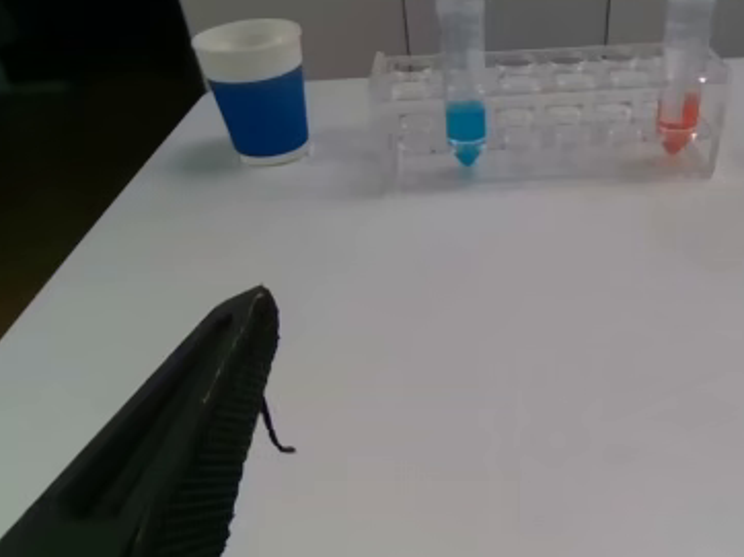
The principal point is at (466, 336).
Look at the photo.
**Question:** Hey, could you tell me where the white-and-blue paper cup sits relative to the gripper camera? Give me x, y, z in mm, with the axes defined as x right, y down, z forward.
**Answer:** (-152, -197, 456)

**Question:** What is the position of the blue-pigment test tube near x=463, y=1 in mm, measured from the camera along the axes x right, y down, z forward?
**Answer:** (-3, -212, 418)

